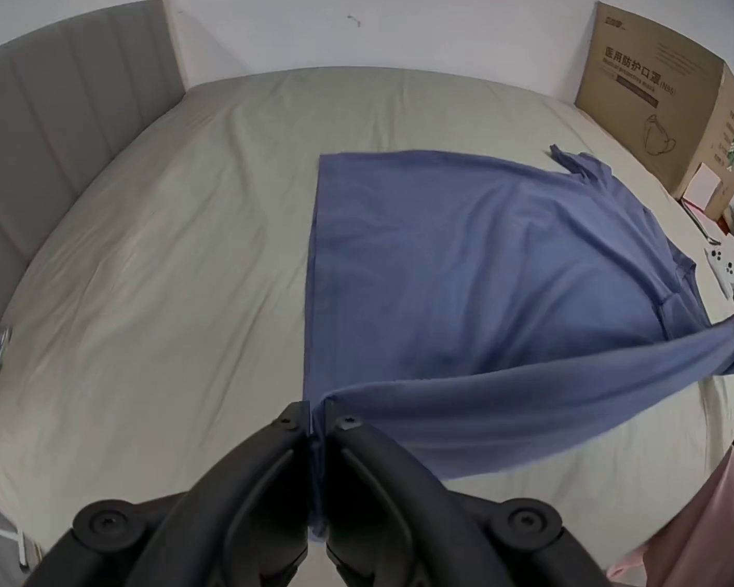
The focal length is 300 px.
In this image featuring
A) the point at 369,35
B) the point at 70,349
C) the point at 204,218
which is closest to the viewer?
the point at 70,349

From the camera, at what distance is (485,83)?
77.1 cm

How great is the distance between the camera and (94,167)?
375 millimetres

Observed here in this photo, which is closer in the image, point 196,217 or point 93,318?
point 93,318

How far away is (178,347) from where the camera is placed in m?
0.212

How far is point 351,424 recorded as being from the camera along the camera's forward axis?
0.089m

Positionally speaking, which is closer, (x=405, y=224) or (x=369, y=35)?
(x=405, y=224)

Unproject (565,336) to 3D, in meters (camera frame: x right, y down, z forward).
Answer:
(0.191, 0.042, 0.245)

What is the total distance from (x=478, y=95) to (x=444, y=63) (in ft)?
0.886

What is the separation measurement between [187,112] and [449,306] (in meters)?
0.732

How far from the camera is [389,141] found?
43.0 cm

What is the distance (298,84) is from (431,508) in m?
0.842

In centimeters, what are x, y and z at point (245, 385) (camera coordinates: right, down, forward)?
(-9.0, 7.1, 20.2)

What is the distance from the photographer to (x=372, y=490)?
6.5cm

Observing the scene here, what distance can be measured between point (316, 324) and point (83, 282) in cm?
29.2

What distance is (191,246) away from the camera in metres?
0.277

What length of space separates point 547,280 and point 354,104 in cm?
49.6

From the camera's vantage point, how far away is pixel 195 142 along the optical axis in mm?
424

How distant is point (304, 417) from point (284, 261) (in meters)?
0.202

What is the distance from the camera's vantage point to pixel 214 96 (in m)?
0.602

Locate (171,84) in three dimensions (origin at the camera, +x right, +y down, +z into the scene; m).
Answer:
(-0.548, -0.623, 0.587)

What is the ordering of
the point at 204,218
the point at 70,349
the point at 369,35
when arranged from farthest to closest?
the point at 369,35 → the point at 204,218 → the point at 70,349

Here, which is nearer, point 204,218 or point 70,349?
point 70,349
